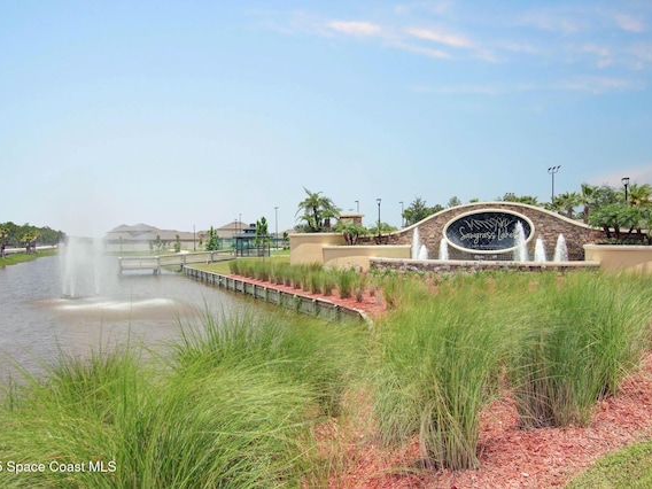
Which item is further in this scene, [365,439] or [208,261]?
[208,261]

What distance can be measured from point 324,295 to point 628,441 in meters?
12.9

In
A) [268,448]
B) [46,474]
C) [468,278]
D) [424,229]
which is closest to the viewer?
[46,474]

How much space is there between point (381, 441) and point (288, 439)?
895mm

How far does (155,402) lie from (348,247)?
19751mm

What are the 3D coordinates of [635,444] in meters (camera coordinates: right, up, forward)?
(2.16, -1.40, 3.44)

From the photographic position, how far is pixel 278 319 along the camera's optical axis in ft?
17.3

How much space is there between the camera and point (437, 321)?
383 cm

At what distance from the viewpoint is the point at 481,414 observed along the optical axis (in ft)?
13.6

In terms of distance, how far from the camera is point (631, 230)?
1953 cm

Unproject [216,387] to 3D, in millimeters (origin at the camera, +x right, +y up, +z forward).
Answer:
(-650, -848, 2929)

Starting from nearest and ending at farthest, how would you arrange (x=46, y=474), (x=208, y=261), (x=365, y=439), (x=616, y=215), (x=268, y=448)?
(x=46, y=474) → (x=268, y=448) → (x=365, y=439) → (x=616, y=215) → (x=208, y=261)

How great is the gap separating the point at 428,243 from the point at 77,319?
1536 cm

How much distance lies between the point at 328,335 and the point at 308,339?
272 millimetres

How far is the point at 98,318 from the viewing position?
15704mm

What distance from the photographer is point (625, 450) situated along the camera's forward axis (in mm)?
3372

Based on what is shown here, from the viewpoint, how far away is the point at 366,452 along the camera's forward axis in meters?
3.61

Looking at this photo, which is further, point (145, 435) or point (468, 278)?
point (468, 278)

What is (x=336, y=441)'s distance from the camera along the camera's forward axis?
11.5 feet

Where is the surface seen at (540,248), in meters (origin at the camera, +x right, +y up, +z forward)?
(9.51, -0.18, 21.92)

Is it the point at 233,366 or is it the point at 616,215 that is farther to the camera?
the point at 616,215

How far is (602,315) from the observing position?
436cm

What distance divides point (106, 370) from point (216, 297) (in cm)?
1710
